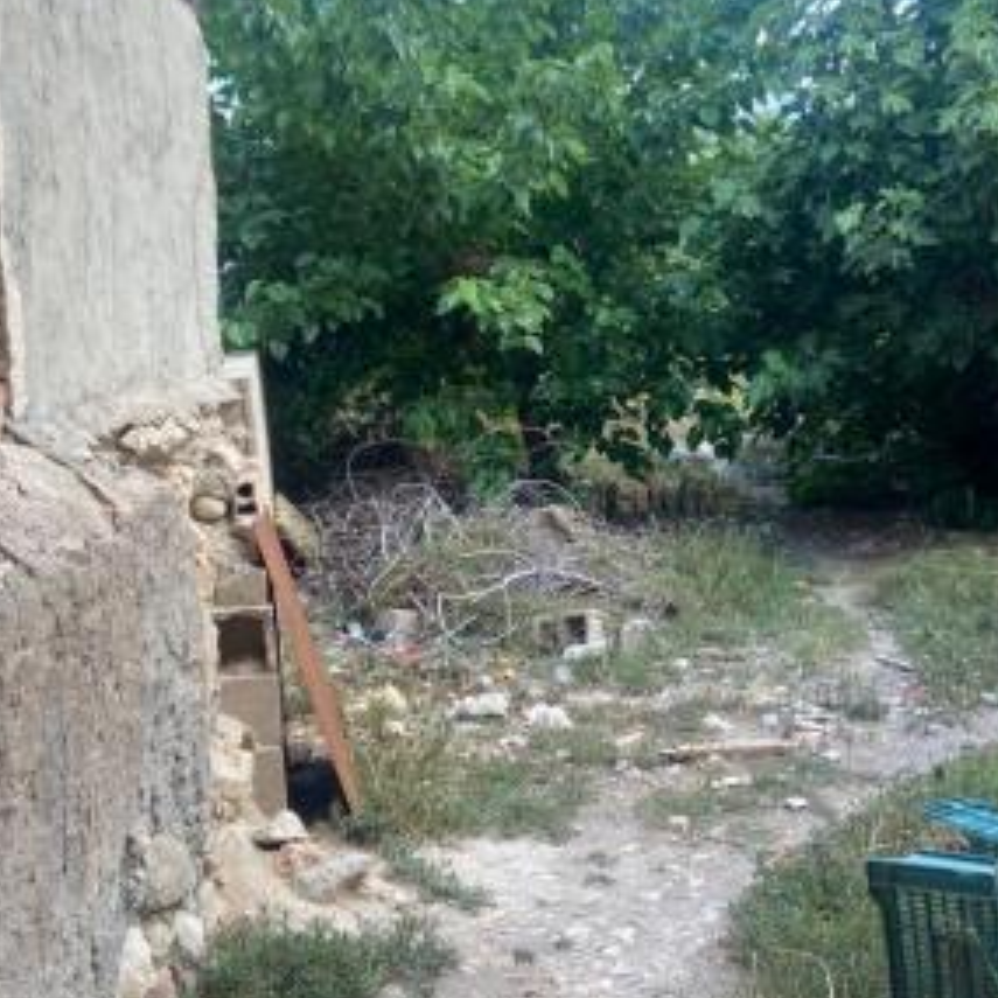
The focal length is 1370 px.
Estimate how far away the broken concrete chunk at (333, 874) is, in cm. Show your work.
Edges: (296, 889), (372, 864)
Physical span ≈ 24.9 cm
Span in the image = √((372 - 296)² + (889 - 864)²) = 80 px
Distance from the camera = focal length · physical span / span in the image = 1370 · 24.9 / 80 = 426.4 cm
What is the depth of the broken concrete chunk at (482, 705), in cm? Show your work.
Edges: (454, 707), (511, 704)
Physical span ≈ 25.4 cm
Span in the image = √((511 - 454)² + (707 - 704)²) = 57 px
Distance from the camera = focal length · physical span / span in the image = 1370 · 25.4 / 57 = 610.5 cm
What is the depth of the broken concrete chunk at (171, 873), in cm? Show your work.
Edges: (164, 833), (164, 910)
Physical span ≈ 18.6 cm
Span in the image = 910 - 833 = 77 px
Distance from the camera = focal length · physical span / span in the image = 1370 · 18.6 / 77 = 330.9 cm
